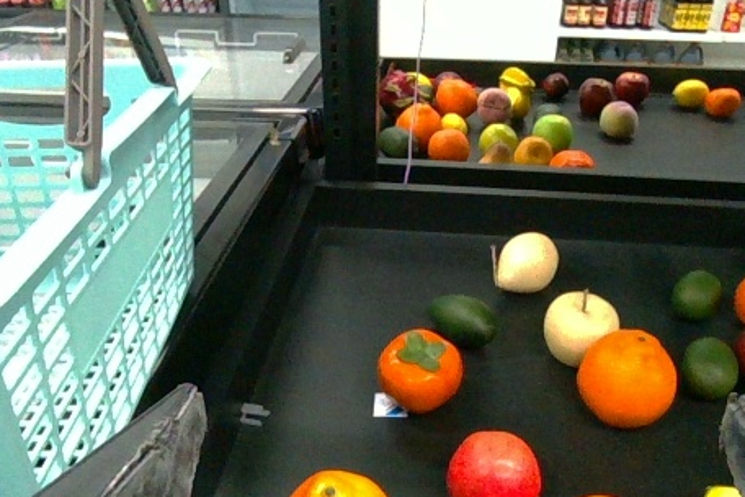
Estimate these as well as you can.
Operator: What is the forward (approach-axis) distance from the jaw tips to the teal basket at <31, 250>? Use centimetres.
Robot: 16.2 centimetres from the fingertips.
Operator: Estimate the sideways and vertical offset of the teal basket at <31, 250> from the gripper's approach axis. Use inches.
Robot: The gripper should go 6.5 inches to the left and 2.3 inches down.
